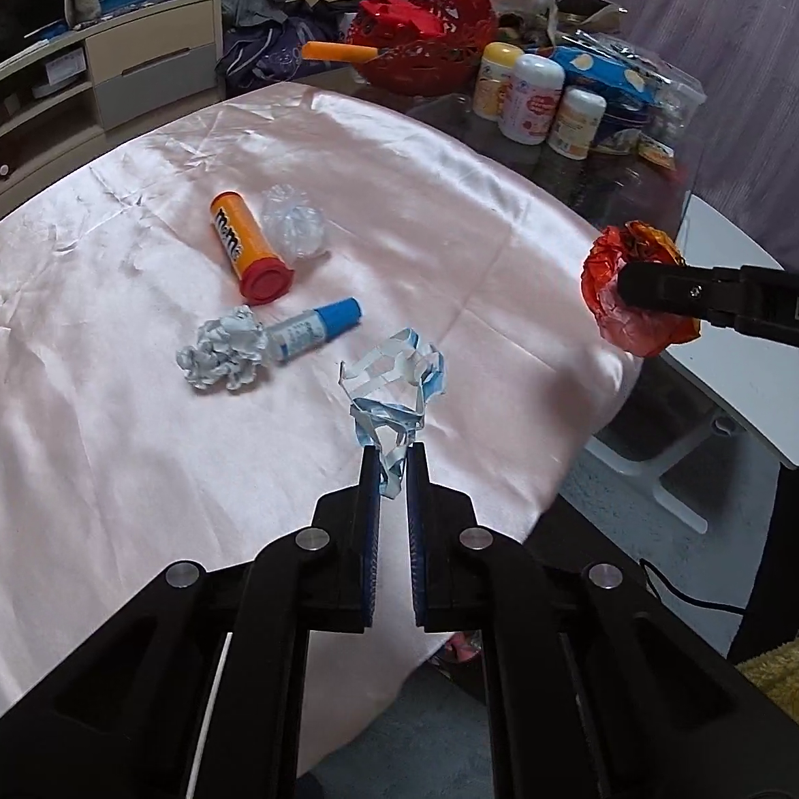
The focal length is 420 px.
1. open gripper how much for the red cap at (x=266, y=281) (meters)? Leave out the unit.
0.032
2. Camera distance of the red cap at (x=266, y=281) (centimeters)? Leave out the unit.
23.8
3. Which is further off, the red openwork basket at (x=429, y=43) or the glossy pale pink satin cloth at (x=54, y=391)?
red openwork basket
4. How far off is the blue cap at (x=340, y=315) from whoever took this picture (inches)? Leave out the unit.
9.2
